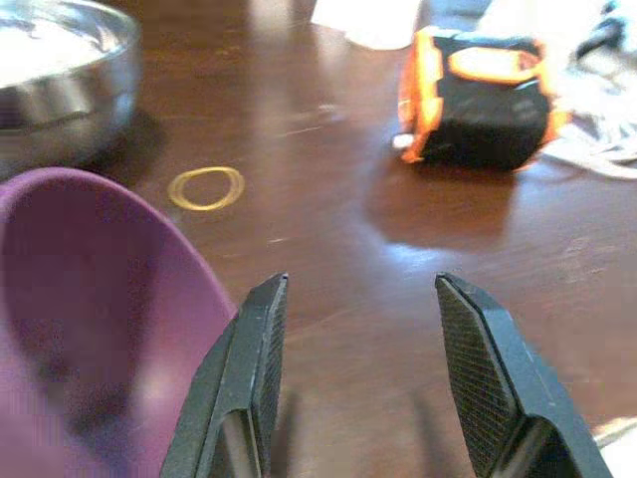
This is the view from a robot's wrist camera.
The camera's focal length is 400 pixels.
**Depth of pixel column 187, row 130 from the viewer?
a: 17.6 cm b: 31.7 cm**
b: 31.7 cm

**Depth estimate for pixel column 150, row 321, please.
a: 10.2 cm b: 25.7 cm c: 16.2 cm**
c: 16.2 cm

**What's the z-distance of pixel column 297, row 152 from the camera?
a: 19.9 cm b: 30.6 cm**
b: 30.6 cm

**How far does pixel column 629, row 216 lie from the point of view of this shot?
a: 49.5 cm b: 28.2 cm**
b: 28.2 cm

**Who is nearer to the camera, pixel column 338, row 31 or pixel column 309, row 74?
a: pixel column 309, row 74 b: pixel column 338, row 31**
a: pixel column 309, row 74

**What is the true 3D distance from pixel column 629, row 216 to pixel column 338, row 31?
a: 43.4 cm b: 95.1 cm c: 29.3 cm d: 64.2 cm**
a: 43.4 cm

